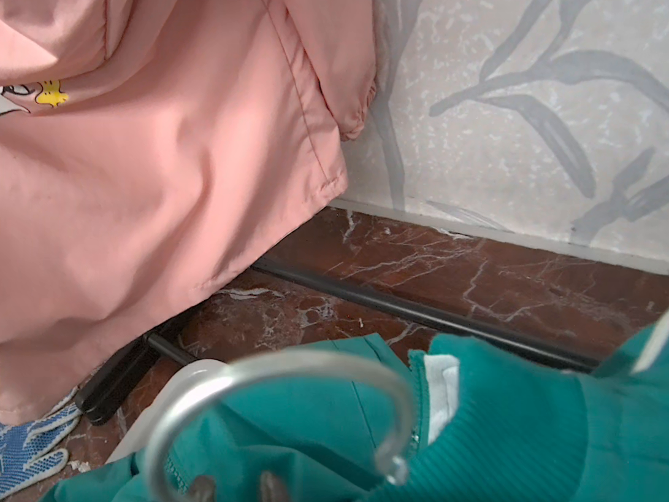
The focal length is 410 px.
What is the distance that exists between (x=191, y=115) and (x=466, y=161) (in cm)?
32.0

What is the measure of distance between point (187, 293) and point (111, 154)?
5.50 inches

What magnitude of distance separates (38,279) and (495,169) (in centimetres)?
47.2

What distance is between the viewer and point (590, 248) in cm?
50.1

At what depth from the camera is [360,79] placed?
42.6 centimetres

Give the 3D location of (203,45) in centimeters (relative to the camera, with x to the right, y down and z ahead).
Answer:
(-10.9, -16.0, 32.9)

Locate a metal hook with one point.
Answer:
(270, 390)

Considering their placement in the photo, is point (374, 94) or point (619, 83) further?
point (374, 94)

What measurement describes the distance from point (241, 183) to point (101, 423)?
0.335 m

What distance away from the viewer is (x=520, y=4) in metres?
0.398

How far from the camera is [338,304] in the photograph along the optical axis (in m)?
0.507

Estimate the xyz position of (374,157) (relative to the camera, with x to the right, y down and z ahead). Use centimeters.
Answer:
(4.7, -11.8, 59.2)

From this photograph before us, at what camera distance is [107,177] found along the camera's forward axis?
32.9cm

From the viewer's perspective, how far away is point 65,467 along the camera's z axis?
42.6 cm

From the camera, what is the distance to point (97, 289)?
322mm

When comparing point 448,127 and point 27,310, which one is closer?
point 27,310

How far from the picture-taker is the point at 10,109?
0.286m

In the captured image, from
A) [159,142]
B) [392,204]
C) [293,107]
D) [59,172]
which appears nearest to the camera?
[59,172]
